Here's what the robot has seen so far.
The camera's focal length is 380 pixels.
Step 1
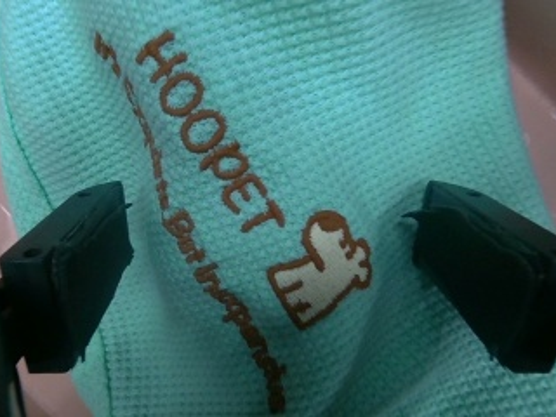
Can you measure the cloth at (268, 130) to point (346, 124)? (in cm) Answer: 1.6 centimeters
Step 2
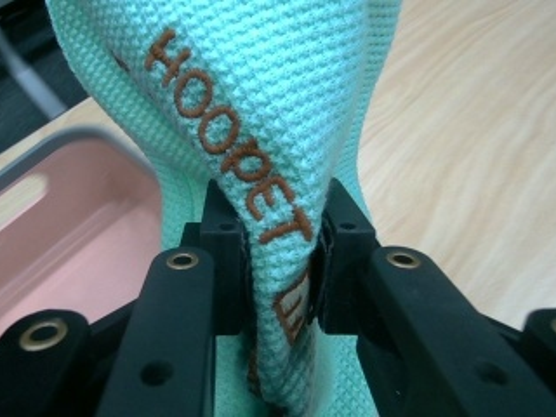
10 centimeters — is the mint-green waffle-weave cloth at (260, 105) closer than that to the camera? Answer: Yes
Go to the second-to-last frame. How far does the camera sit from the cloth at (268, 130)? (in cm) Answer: 6.9 centimeters
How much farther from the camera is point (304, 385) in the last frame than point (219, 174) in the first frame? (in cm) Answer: 2.1 centimeters
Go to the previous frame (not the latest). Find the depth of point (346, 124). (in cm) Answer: 7.5 centimeters
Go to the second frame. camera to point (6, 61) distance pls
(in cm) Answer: 142.8 centimeters
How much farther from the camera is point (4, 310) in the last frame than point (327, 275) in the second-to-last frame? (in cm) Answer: 20.2 centimeters
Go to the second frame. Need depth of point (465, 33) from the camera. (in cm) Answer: 44.8 centimeters
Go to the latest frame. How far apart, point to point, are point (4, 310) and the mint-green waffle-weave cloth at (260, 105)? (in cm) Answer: 30.6 centimeters
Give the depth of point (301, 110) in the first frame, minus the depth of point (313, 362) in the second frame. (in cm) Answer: -2.1 centimeters
